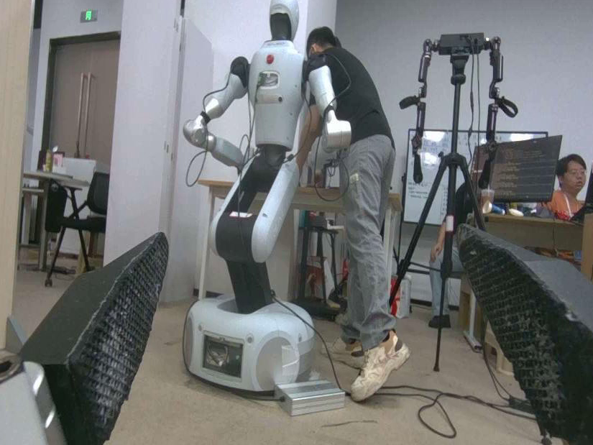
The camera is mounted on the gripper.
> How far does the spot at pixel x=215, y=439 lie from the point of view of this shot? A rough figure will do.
Approximately 100 centimetres
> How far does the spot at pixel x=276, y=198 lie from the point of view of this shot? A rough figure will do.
Approximately 142 centimetres
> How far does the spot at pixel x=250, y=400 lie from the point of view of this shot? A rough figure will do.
Approximately 127 centimetres
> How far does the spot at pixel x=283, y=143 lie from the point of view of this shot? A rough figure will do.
Approximately 161 centimetres
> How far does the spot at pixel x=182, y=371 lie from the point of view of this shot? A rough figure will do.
Approximately 142 centimetres
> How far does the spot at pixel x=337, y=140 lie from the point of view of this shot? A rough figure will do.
Approximately 143 centimetres
